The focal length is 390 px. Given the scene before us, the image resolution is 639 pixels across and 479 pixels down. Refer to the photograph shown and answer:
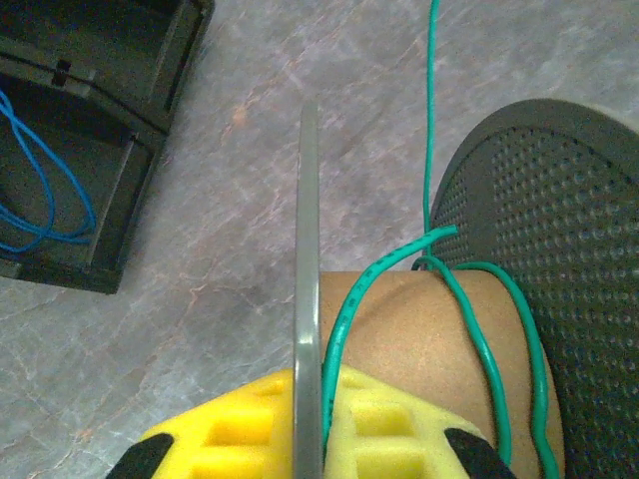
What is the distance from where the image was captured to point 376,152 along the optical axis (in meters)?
0.36

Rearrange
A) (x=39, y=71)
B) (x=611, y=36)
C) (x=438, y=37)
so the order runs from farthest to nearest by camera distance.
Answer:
(x=611, y=36) > (x=438, y=37) > (x=39, y=71)

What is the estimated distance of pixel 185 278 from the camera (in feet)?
1.01

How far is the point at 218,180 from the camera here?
1.063ft

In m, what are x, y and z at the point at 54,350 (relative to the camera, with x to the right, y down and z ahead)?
(-0.188, 0.080, 0.281)

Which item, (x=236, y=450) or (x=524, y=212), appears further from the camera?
(x=524, y=212)

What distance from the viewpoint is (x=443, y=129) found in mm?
380

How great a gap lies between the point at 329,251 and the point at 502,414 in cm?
24.0

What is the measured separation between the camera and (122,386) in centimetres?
28.8

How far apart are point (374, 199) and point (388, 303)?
238 mm

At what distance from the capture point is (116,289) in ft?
0.89

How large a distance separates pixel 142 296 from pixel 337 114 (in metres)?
0.23

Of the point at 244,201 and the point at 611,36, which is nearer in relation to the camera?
the point at 244,201

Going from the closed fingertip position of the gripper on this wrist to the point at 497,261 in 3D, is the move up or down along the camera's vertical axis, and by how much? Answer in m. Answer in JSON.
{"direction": "up", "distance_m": 0.027}

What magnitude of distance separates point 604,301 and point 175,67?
0.985ft

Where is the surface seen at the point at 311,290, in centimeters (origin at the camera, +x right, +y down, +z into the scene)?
(-0.1, 0.8, 6.4)

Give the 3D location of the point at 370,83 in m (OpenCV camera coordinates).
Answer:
(0.053, -0.148, 0.368)

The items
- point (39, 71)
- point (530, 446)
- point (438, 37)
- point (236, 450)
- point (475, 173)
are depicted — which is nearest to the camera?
point (236, 450)

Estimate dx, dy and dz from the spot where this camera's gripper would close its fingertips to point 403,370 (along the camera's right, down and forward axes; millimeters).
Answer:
(24, 2, 18)

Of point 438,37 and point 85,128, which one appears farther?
point 438,37

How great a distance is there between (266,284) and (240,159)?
108mm

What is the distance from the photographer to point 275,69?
1.141 feet

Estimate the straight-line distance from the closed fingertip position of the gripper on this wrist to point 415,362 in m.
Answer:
0.03

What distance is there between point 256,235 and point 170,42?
0.16 m

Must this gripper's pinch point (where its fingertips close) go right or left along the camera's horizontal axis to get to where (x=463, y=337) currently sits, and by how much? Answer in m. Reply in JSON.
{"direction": "right", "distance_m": 0.044}

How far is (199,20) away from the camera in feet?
1.00

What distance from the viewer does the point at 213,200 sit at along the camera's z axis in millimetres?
321
